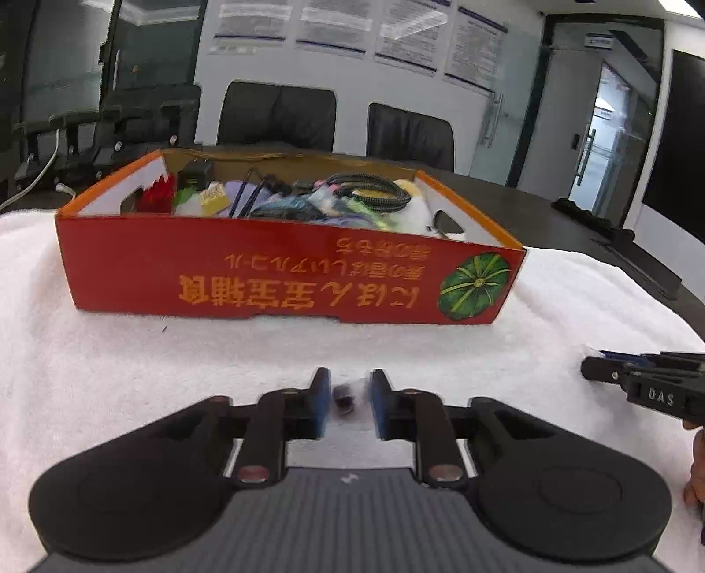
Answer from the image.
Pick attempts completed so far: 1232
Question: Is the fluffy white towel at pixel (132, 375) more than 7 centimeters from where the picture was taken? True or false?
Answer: true

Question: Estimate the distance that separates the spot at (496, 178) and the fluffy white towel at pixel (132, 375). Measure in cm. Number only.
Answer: 362.1

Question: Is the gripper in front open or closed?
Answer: Partly open

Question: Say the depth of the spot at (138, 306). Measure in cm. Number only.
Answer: 18.1

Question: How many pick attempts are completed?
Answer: 1232 pick attempts

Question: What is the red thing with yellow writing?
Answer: It is an open box filled with assorted small items.

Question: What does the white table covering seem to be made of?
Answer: Soft, fluffy fabric

